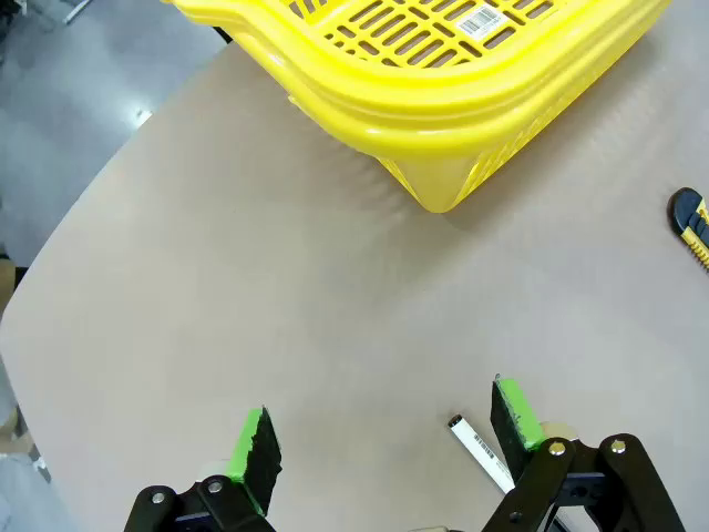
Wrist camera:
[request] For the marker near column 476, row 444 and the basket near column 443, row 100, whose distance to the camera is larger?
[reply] the marker
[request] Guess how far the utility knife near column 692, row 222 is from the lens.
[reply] ~201 mm
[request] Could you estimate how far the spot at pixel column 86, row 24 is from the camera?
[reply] ~1714 mm
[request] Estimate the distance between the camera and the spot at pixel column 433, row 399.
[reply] ~233 mm
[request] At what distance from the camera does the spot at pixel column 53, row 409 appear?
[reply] ~294 mm
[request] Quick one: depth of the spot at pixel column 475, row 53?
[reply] ~255 mm
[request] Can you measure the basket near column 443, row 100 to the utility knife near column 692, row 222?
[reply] ~213 mm
